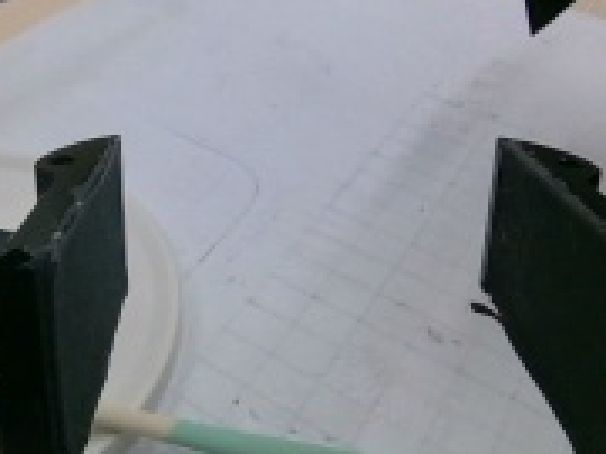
the surface at (143, 348) camera range (centimetres) ... 30.2
further back: the surface at (186, 48) or the surface at (506, 432) ... surface at (186, 48)
est. distance the surface at (442, 368) to the surface at (392, 388) (centimetres) ... 2.6
straight-line distance the surface at (506, 432) to the surface at (392, 52) (centimetres) ... 29.6
nearest to cam (the surface at (604, 122)|the surface at (392, 388)) ... surface at (392, 388)
the surface at (442, 368) vs the surface at (392, 52) closest ... surface at (442, 368)
the surface at (604, 122) to the surface at (186, 48) straight line (centimetres) ... 28.0
